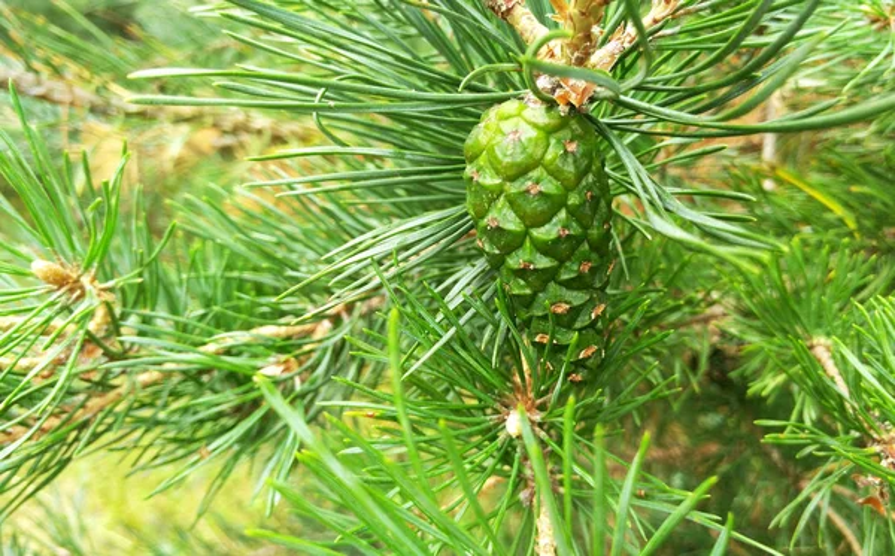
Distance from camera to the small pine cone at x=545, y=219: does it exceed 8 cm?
Yes
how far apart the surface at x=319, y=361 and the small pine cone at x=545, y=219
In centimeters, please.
About 8.7 cm apart.
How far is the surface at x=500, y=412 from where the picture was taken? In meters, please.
0.175 m, roughly.
